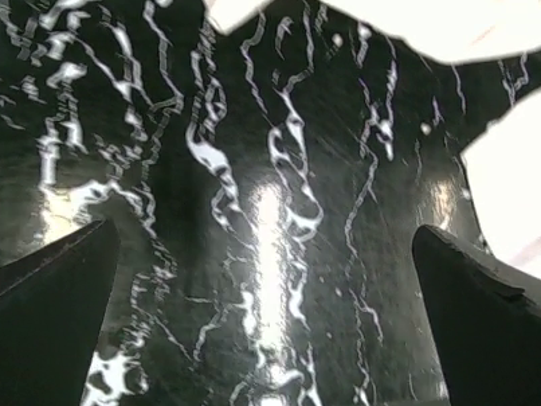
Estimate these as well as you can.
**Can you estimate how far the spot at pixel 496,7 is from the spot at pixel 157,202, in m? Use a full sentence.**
The actual distance between the spot at pixel 157,202 and the spot at pixel 496,7 is close to 0.279 m.

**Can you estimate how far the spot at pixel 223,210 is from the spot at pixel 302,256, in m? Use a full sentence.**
The actual distance between the spot at pixel 302,256 and the spot at pixel 223,210 is close to 0.063 m.

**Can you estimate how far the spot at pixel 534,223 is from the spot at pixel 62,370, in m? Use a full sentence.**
The actual distance between the spot at pixel 62,370 and the spot at pixel 534,223 is close to 0.376 m.

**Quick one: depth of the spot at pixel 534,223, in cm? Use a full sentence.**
The distance from the camera to the spot at pixel 534,223 is 39.6 cm.

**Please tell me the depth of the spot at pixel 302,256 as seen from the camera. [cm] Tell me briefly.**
The spot at pixel 302,256 sits 36.2 cm from the camera.

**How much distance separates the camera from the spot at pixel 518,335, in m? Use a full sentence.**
The estimated depth of the spot at pixel 518,335 from the camera is 0.089 m.

